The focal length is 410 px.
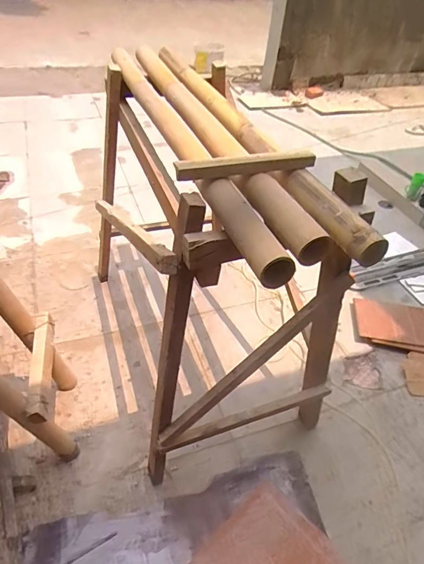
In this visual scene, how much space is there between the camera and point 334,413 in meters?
1.49

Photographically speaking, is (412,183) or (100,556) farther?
(412,183)

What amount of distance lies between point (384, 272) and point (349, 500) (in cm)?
120.3

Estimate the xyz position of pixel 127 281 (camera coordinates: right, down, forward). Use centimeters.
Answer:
(-38.3, -0.1, 183.1)

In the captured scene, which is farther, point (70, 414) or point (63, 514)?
point (70, 414)

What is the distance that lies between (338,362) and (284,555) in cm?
74.9

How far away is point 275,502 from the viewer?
1.24 metres

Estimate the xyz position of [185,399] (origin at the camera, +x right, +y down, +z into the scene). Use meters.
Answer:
(-0.098, 0.433, 1.490)

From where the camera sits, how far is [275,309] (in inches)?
73.49

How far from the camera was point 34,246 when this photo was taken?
6.429ft

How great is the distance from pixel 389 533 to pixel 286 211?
107.4cm

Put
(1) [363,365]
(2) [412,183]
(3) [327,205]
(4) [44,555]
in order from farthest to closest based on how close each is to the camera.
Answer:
(2) [412,183] > (1) [363,365] > (4) [44,555] > (3) [327,205]

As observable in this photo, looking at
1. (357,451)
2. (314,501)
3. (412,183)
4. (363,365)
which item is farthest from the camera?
(412,183)

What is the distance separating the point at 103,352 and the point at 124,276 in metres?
0.40

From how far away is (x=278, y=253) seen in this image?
2.101 feet

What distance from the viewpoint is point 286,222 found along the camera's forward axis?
2.341 ft

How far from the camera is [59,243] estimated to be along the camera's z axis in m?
2.06

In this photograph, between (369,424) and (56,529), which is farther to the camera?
(369,424)

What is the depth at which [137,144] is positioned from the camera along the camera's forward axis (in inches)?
45.78

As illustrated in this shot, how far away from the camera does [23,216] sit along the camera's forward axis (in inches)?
84.72

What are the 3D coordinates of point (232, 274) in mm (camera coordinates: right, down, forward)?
(100, -35, 1951)

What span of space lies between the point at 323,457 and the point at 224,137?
3.542ft

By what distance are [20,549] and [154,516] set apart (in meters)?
0.36
